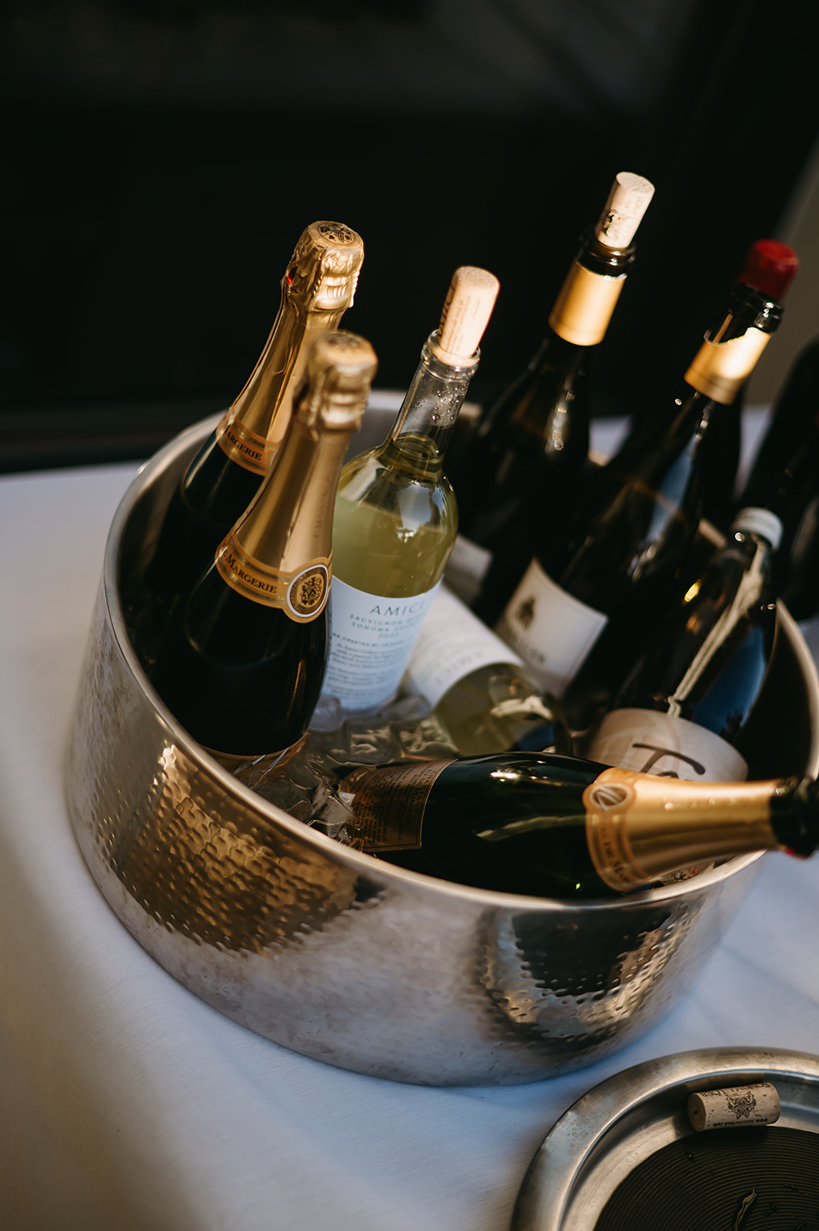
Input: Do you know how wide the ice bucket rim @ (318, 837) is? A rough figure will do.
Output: about 35cm
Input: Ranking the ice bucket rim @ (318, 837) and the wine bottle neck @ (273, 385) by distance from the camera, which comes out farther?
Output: the wine bottle neck
